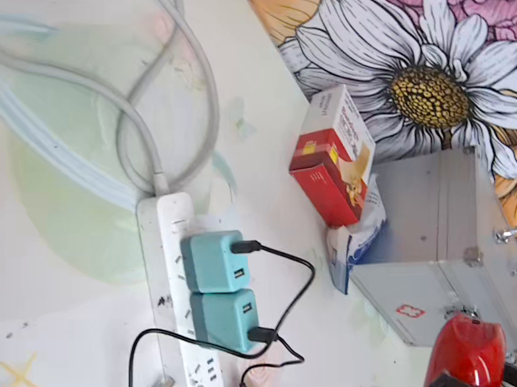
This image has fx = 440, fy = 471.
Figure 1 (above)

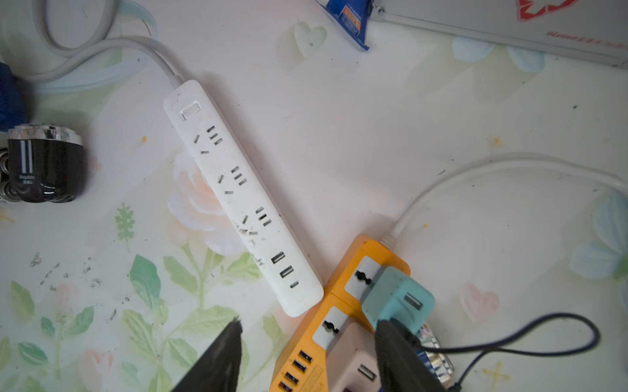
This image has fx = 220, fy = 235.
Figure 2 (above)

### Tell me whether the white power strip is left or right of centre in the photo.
left

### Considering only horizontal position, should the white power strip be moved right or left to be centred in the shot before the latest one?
right

